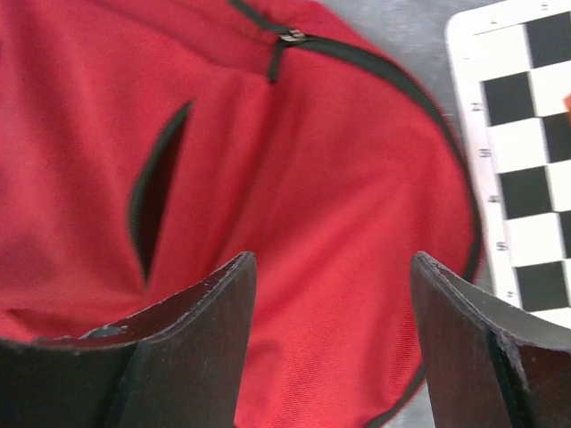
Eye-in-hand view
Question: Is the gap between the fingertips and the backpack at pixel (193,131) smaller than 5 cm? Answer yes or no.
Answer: No

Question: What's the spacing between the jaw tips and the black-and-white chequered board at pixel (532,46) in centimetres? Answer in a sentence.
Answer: Measured from the fingertips, the black-and-white chequered board is 25.5 cm away.

